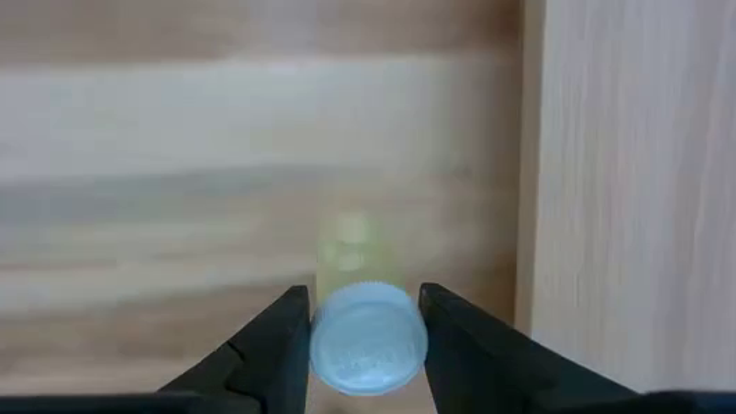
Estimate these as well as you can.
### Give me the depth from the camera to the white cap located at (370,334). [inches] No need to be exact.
4

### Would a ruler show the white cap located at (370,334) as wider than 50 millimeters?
no

